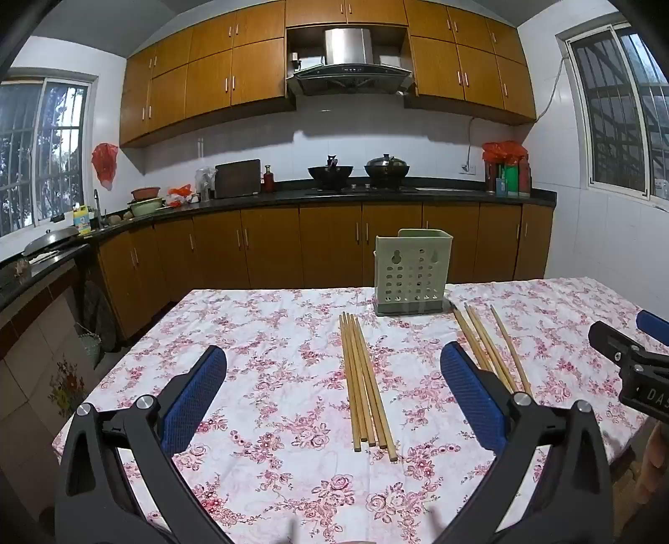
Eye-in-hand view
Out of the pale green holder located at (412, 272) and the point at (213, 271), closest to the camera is the pale green holder located at (412, 272).
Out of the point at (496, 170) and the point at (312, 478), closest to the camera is the point at (312, 478).
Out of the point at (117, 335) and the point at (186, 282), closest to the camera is the point at (117, 335).
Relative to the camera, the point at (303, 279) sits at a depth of 170 cm.
